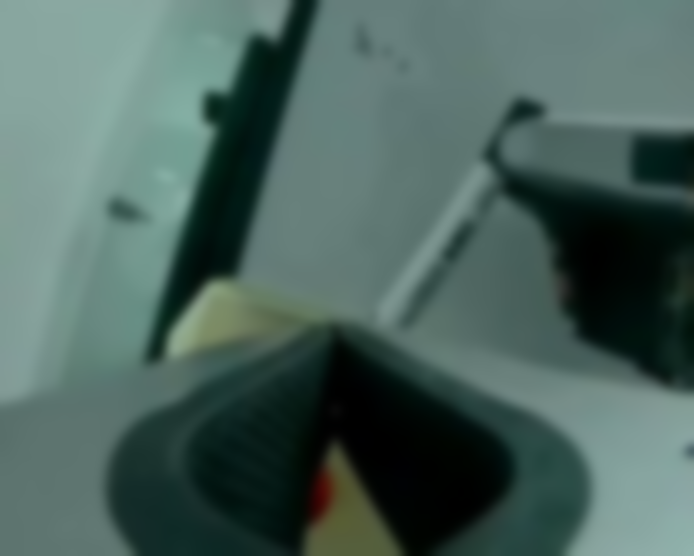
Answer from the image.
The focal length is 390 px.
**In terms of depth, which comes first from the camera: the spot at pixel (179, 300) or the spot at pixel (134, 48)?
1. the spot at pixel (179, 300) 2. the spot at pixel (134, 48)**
1

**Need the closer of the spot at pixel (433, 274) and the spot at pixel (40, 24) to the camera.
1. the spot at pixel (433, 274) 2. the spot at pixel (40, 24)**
1

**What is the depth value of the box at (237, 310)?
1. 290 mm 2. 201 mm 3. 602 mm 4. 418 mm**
2

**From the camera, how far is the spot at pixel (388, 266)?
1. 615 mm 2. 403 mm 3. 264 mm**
3

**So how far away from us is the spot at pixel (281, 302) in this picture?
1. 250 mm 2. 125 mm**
1

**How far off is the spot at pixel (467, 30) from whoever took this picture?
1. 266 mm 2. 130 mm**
1

